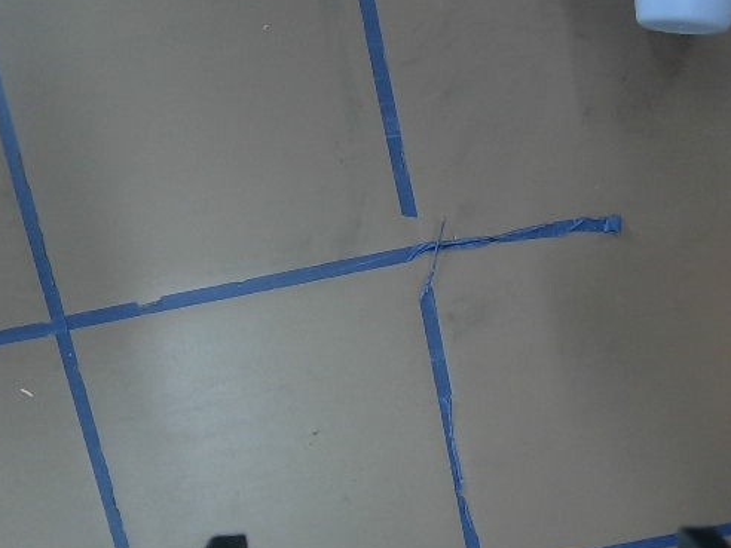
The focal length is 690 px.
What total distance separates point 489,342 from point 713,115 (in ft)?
0.678

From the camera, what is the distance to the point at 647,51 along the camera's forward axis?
435 millimetres

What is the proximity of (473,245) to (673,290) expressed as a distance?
0.138 m

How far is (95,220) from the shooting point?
18.33 inches

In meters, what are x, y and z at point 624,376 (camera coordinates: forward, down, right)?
(0.457, 0.070, 0.176)

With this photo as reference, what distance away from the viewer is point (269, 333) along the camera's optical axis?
467 millimetres

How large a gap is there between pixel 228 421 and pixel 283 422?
0.038m

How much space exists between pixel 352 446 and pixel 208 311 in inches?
5.29

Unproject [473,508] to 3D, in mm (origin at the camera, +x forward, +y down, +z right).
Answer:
(473, 164, 75)

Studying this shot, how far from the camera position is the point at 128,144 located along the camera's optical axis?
45.9 centimetres

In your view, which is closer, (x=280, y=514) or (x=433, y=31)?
(x=433, y=31)

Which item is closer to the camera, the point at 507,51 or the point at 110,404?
the point at 507,51

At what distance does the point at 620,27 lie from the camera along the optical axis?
43.4 centimetres

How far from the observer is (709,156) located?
0.439 m

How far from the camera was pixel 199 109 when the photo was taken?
45.4 centimetres

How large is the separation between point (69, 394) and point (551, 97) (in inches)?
14.91

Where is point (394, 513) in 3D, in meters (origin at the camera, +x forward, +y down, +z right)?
(0.476, 0.167, 0.020)

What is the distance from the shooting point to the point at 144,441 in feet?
1.577

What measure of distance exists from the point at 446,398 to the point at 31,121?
326 millimetres

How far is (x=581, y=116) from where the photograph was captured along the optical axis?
1.446 ft
